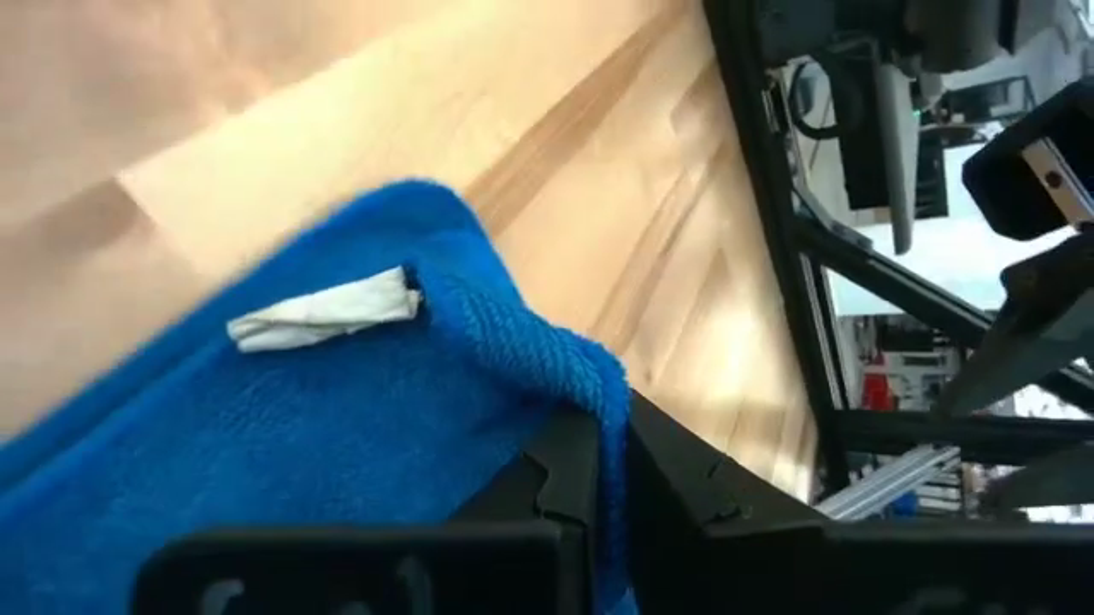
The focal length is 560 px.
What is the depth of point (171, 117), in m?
0.100
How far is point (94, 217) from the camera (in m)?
0.090
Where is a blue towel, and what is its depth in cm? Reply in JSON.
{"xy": [354, 429], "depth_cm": 12.1}
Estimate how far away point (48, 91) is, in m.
0.087
